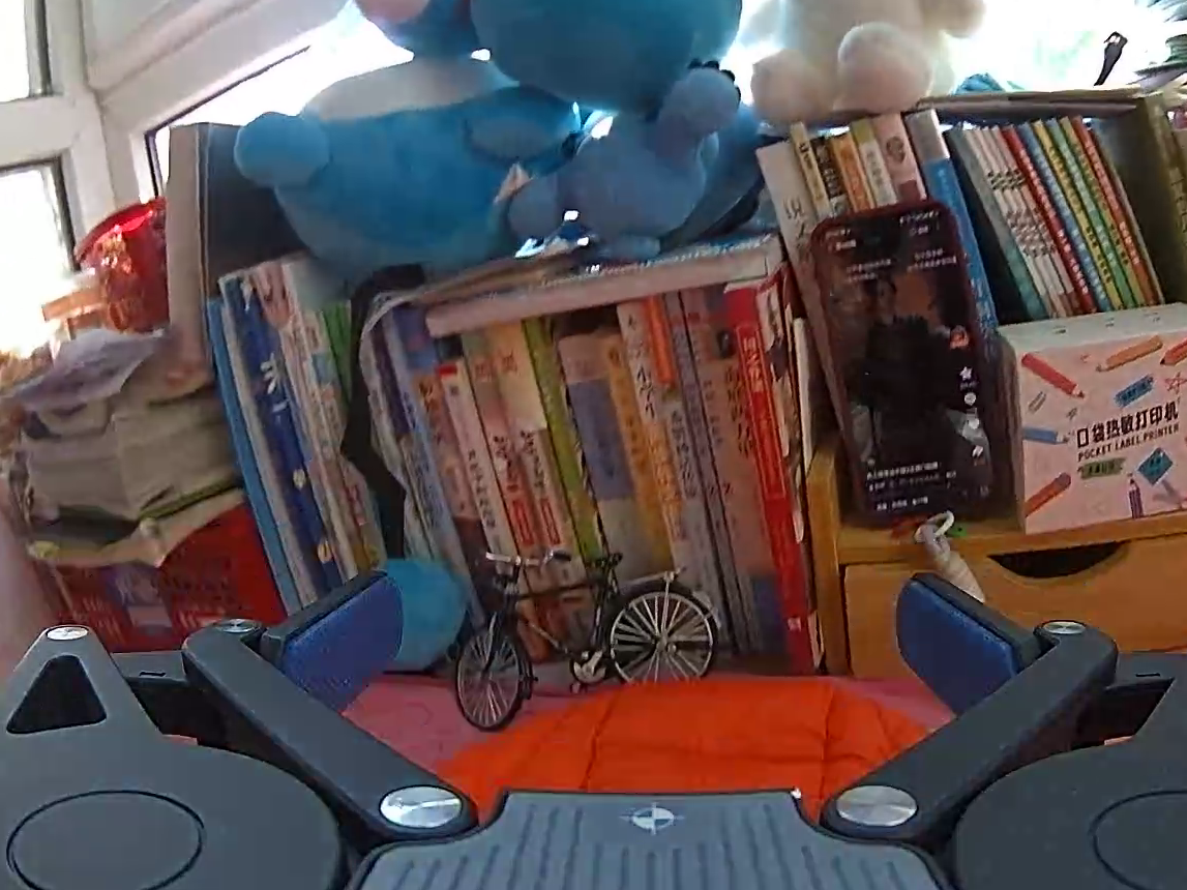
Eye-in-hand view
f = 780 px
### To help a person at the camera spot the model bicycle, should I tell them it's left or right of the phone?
Left

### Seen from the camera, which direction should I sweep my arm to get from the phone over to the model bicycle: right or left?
Left

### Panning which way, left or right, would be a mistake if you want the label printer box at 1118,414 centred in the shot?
Left

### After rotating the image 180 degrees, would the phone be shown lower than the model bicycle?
Yes

